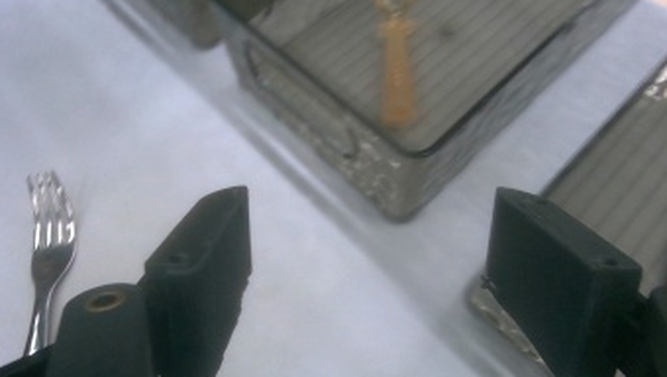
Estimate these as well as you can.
**Question:** Quick one: depth of the point at (344, 307)? Round it.
**Answer:** Approximately 22cm.

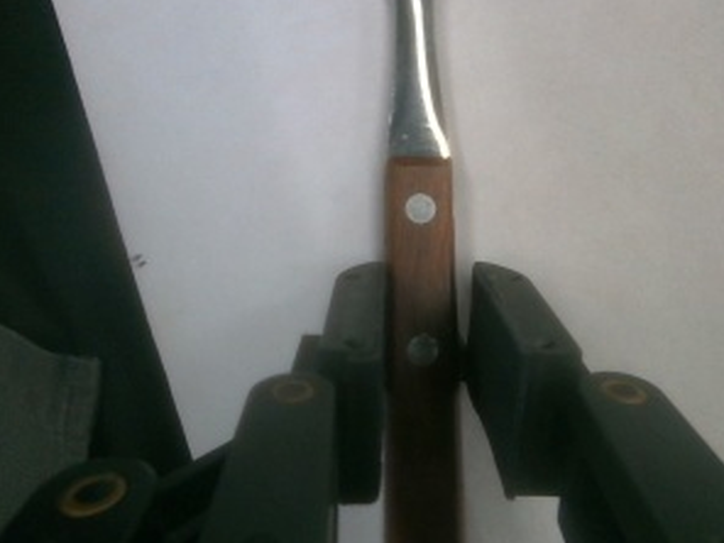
**Question:** Quick one: depth of the point at (654, 255)? Round it.
**Answer:** Approximately 11cm.

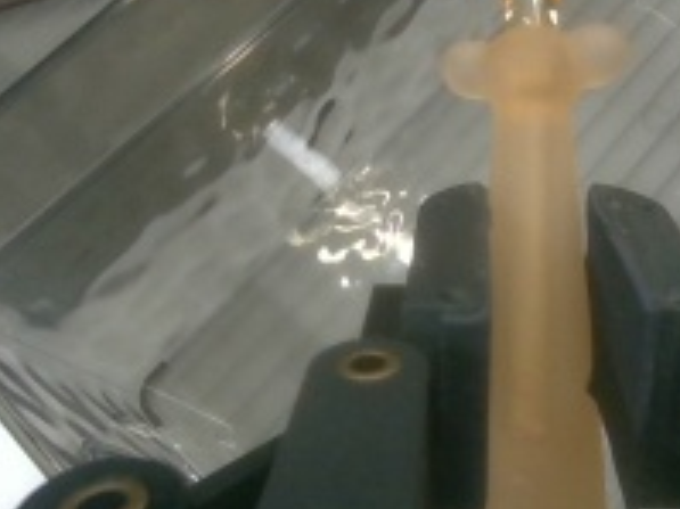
**Question:** Quick one: depth of the pale peach plastic handle at (534, 350)? Round it.
**Answer:** Approximately 8cm.

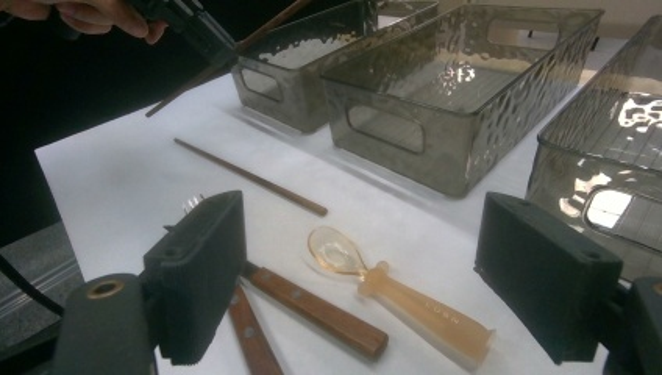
**Question:** Quick one: depth of the amber plastic spoon at (391, 288)? Round it.
**Answer:** Approximately 21cm.

